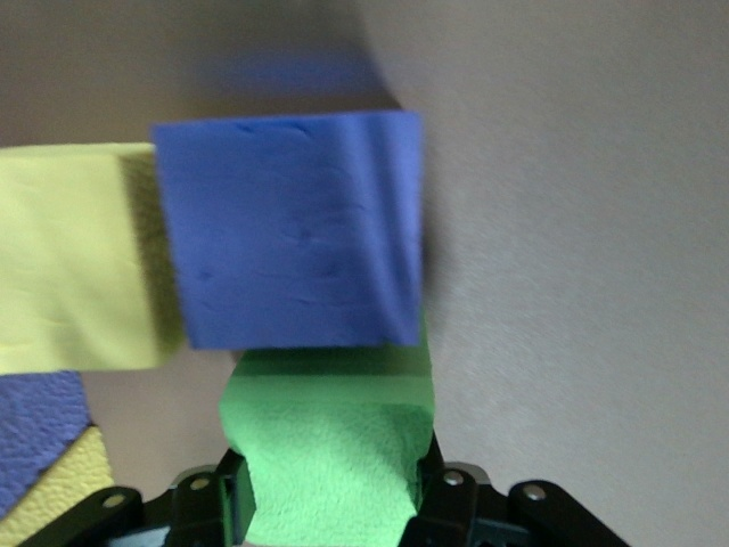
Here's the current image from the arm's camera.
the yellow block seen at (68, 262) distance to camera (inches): 4.3
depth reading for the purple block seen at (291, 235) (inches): 4.2
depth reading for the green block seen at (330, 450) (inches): 4.9
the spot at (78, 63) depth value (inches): 5.9
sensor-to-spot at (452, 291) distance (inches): 6.9
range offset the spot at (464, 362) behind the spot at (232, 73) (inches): 1.4
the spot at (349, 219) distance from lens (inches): 4.1
